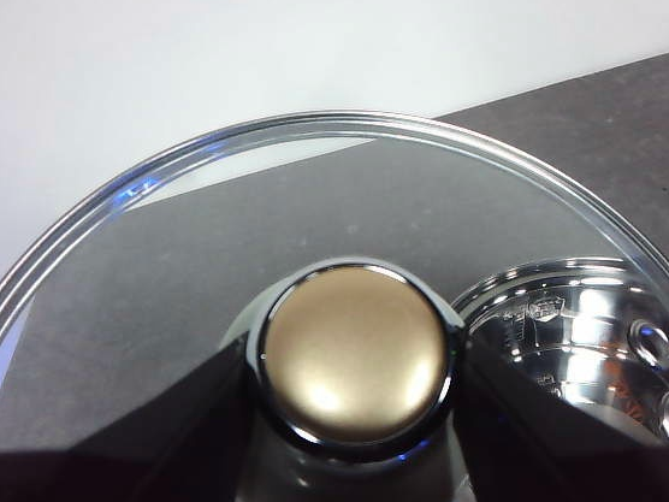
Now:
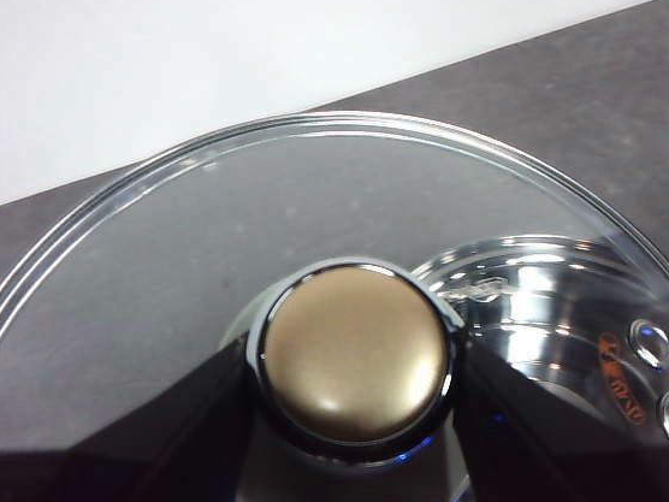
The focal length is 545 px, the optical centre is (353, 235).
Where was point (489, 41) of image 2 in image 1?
[550, 75]
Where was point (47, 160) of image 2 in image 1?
hidden
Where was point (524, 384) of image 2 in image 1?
on the gripper
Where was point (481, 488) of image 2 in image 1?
on the gripper
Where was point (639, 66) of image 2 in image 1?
out of view
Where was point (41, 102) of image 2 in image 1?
[129, 120]
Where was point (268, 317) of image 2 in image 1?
moved
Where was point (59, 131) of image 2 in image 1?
[142, 147]
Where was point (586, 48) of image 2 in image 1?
[648, 85]
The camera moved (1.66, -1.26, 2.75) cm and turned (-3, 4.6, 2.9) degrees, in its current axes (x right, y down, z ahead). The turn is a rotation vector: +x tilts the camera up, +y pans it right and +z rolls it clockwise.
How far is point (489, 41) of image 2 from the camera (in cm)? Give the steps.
Match in image 1: (550, 75)
Lens distortion: small
With the camera's turn undone = (550, 75) rotated by (3, -4.6, -2.9) degrees = (496, 39)
Disparity in x = 496 - 489 = 7 px, too small to triangulate
Estimated depth ~ 81.9 cm
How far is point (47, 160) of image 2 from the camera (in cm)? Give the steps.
Match in image 1: hidden, so can't triangulate
Estimated depth ~ 74.3 cm
